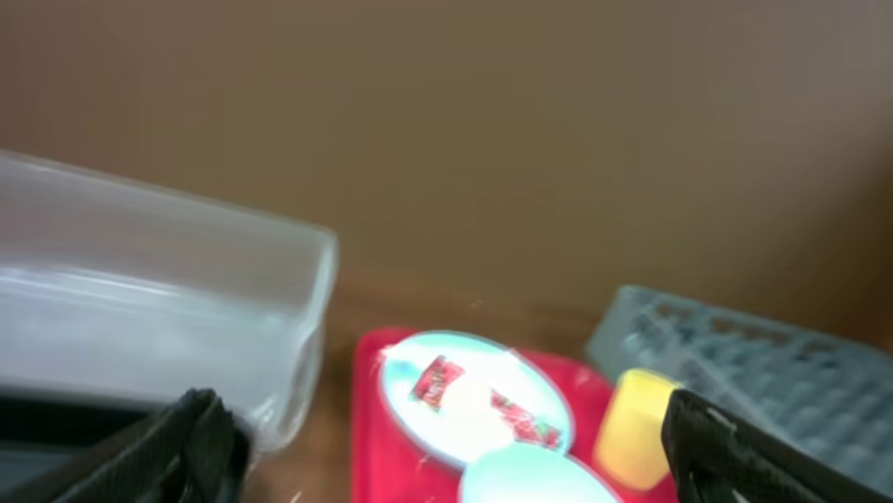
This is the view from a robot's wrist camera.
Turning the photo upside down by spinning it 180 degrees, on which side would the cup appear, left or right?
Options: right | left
left
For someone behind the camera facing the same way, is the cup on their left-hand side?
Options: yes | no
no
